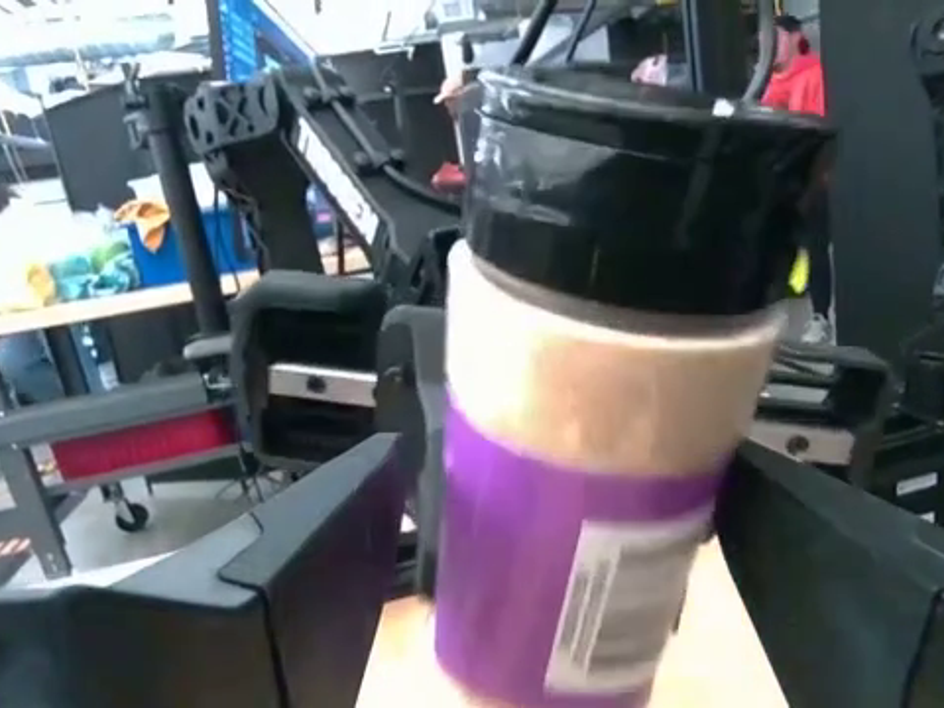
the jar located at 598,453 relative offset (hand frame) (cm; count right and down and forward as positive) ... [+0.3, -1.8, -2.8]
